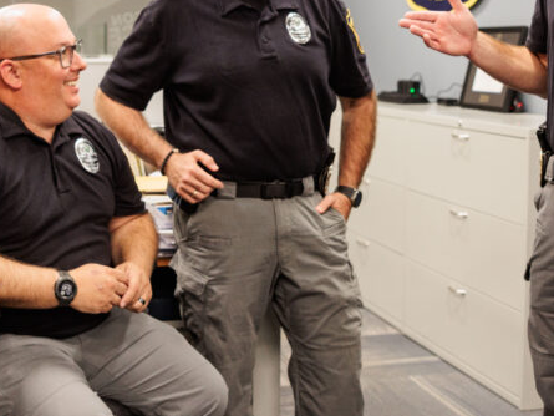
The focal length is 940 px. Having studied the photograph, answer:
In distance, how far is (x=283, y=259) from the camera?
6.89ft

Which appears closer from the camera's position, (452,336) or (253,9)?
(253,9)

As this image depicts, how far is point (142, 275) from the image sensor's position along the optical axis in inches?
76.0

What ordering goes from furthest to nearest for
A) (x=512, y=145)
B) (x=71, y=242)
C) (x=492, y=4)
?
(x=492, y=4)
(x=512, y=145)
(x=71, y=242)

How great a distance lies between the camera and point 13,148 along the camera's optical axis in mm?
1849

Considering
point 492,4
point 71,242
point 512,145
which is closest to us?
point 71,242

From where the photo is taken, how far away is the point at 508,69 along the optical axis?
2.11 meters

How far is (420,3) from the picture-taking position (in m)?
4.86

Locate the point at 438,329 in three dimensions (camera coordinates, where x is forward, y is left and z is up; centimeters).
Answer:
(375, -62, -46)

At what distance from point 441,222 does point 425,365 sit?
1.78ft

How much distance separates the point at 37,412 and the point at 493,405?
78.3 inches

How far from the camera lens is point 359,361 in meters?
2.22

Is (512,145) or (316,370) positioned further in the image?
(512,145)

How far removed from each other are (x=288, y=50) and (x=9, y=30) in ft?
2.01

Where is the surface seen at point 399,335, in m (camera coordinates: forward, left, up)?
(4.05, -0.50, -0.53)

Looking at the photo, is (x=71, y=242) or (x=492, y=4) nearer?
(x=71, y=242)

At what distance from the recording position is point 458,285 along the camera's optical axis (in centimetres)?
359

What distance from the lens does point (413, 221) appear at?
3.91 meters

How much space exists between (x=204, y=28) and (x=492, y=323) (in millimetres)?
1774

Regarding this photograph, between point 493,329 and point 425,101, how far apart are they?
1.38 m

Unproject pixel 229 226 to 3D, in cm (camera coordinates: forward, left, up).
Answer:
(207, 10, -4)

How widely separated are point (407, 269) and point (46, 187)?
7.78ft

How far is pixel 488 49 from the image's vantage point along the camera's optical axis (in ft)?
6.79
